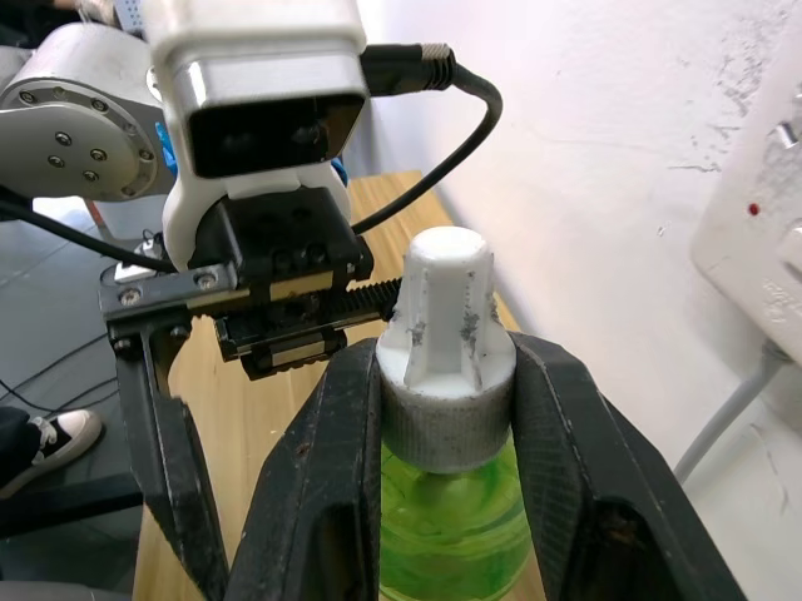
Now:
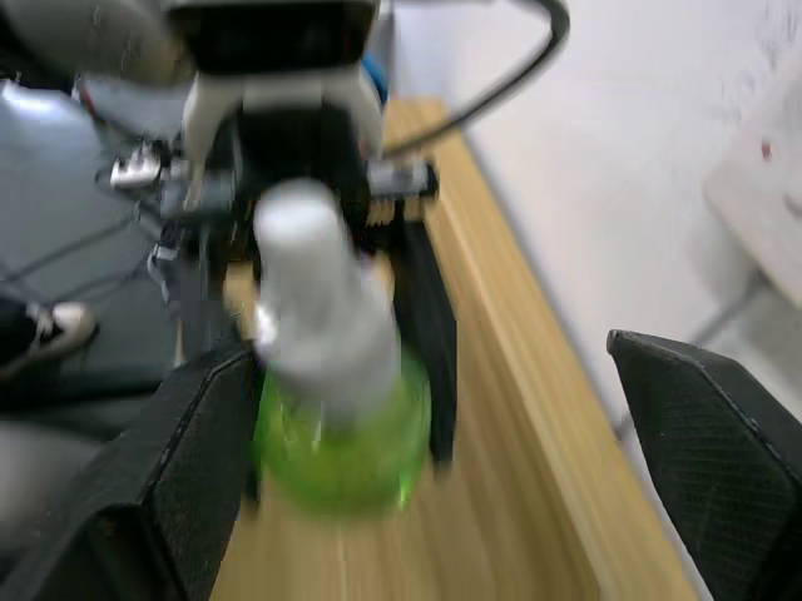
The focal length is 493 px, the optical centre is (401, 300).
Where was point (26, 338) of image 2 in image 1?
[29, 452]
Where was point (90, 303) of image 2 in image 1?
[95, 408]
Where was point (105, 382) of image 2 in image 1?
[106, 493]
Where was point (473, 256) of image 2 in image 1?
hidden
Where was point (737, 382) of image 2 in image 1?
on the gripper
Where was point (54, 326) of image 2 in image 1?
[59, 432]
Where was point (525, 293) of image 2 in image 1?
hidden
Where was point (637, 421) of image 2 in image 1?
on the gripper
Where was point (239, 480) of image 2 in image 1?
on the gripper
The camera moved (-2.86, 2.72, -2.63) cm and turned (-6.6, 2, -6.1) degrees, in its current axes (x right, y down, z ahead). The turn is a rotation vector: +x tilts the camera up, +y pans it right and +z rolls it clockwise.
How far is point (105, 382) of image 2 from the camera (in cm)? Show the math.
Same point in image 1: (106, 493)
Lens distortion: small
With the camera's turn undone = (106, 493) rotated by (6.6, -2, 6.1) degrees = (77, 401)
Shift in x = 77 - 105 = -28 px
Pixels from centre = 77 - 401 = -324 px
Depth = (focal length × move right - pixels from centre × move ahead) / shift = (493 × (-2.86) - (-324) × (-2.63)) / (-28) = (-1409.98 - 852.12) / (-28) = -2262.1 / (-28) = 80.8 cm
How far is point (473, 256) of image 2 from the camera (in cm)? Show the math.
Same point in image 1: hidden, so can't triangulate
Depth ≈ 43.9 cm
